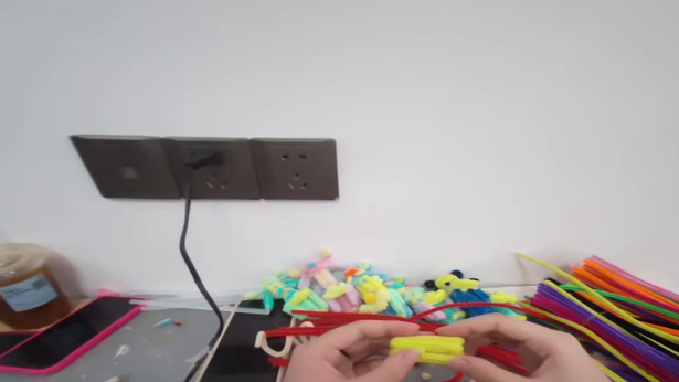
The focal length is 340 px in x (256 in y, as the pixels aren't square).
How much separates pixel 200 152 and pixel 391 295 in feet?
0.920

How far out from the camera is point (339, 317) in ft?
1.209

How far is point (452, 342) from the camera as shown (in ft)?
0.683

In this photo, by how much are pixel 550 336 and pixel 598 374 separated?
0.119 feet

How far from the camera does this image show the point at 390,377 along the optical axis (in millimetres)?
185

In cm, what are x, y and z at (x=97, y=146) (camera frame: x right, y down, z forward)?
(-23.0, -5.1, 37.9)

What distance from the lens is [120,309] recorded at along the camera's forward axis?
51.5 cm

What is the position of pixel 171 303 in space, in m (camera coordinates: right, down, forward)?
(-0.221, 0.198, 0.448)

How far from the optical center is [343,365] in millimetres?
221

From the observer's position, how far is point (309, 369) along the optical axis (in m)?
0.195

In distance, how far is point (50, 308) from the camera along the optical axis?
44.8 centimetres

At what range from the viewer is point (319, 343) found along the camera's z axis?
0.212 m

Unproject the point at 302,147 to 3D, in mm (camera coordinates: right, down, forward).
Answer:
(-35, -54, 372)

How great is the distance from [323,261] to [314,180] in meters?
0.136

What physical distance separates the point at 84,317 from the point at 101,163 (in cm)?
30.8

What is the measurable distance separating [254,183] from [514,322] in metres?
0.306

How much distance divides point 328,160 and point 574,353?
30.5 centimetres

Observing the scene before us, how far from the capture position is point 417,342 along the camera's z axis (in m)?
0.210
